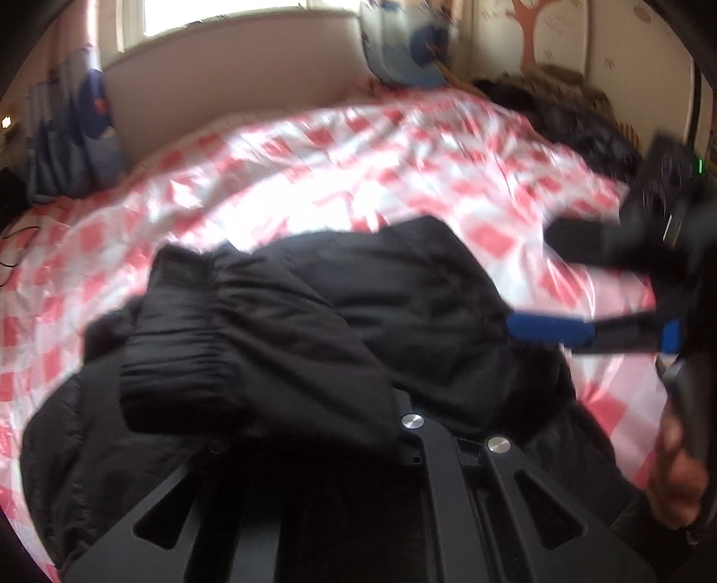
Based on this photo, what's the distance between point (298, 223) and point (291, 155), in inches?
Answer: Around 9.2 in.
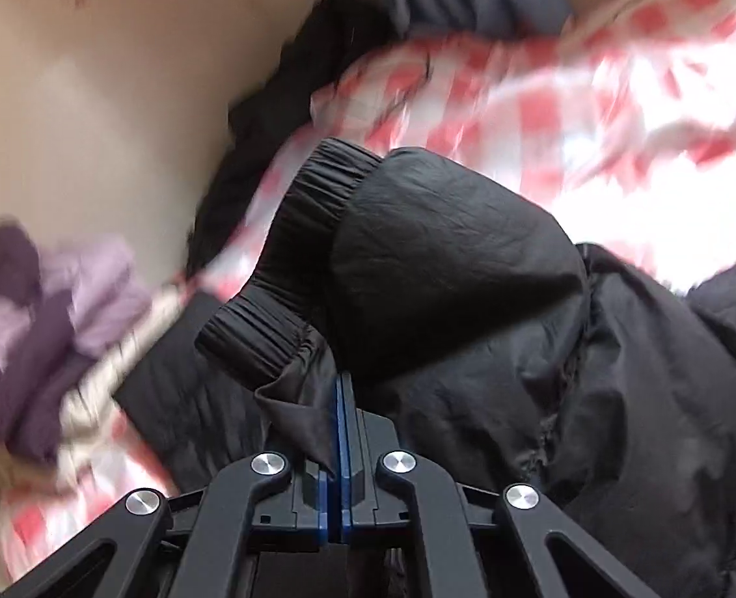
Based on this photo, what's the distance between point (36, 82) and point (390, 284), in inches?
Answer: Around 39.0 in.
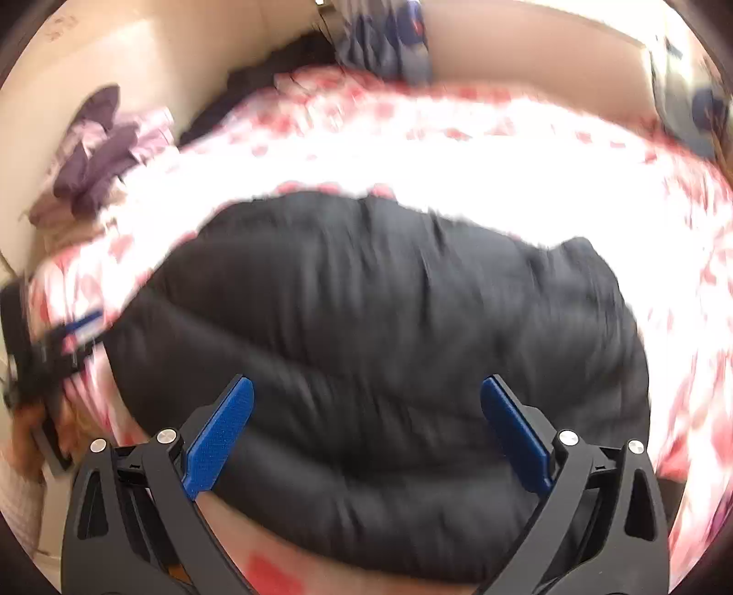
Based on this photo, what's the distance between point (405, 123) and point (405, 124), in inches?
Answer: Around 0.2 in.
